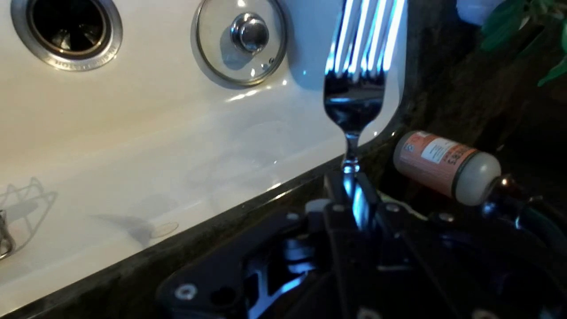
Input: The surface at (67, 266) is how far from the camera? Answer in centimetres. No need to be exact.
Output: ~35 centimetres.
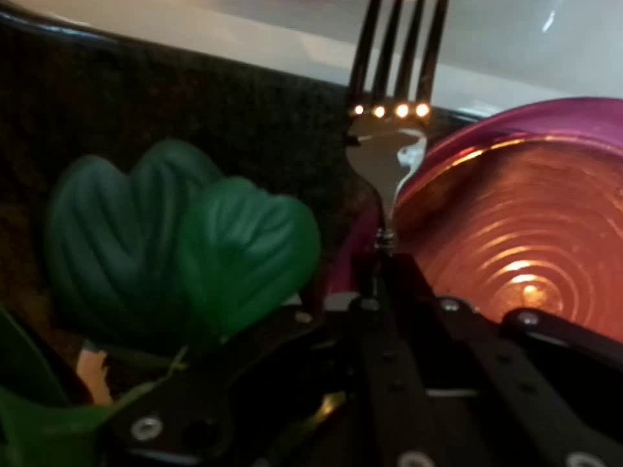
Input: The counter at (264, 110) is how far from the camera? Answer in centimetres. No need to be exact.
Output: ~20 centimetres.
